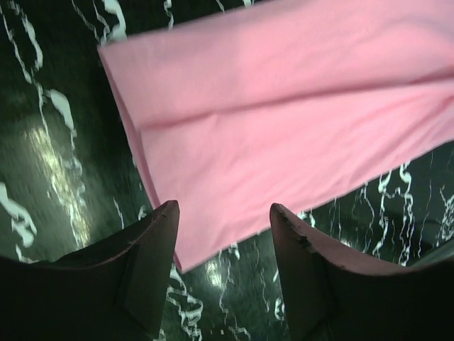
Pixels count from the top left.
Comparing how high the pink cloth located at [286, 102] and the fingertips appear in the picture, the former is higher.
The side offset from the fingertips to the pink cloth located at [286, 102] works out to 5.4 centimeters to the right.
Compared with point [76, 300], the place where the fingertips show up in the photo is higher.
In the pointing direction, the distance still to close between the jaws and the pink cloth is 13.2 centimeters.
